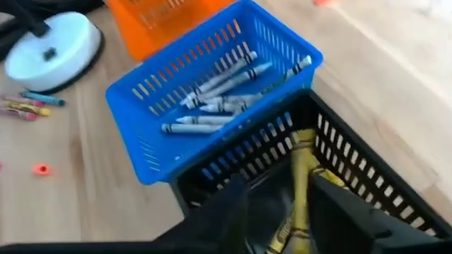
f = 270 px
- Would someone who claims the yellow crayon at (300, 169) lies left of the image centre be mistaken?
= yes
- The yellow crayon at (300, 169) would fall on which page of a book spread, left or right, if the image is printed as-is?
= right
